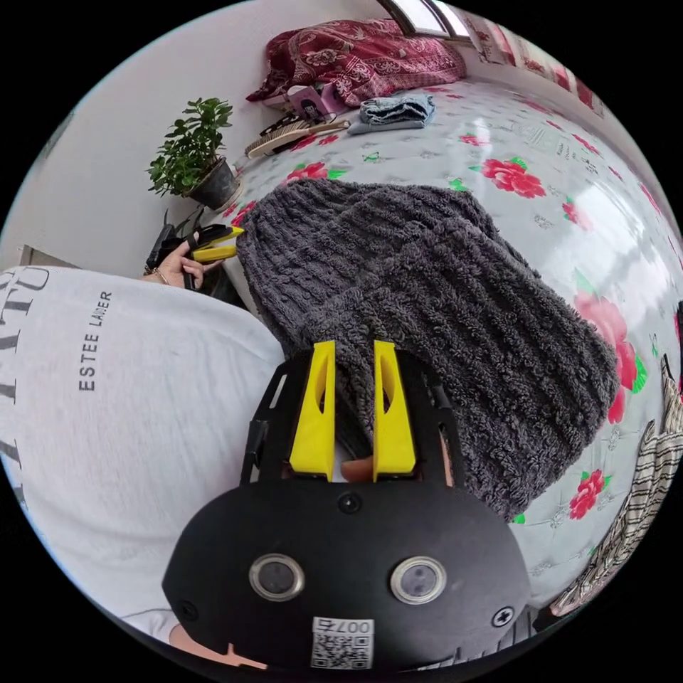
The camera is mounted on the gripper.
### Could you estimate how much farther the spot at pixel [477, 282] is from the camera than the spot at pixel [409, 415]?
8.4 cm

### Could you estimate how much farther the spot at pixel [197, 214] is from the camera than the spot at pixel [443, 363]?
62.9 cm

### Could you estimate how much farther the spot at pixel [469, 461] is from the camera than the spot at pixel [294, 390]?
6.0 cm

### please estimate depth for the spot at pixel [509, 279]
14.2 cm

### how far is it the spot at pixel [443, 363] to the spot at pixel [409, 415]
12.0 cm

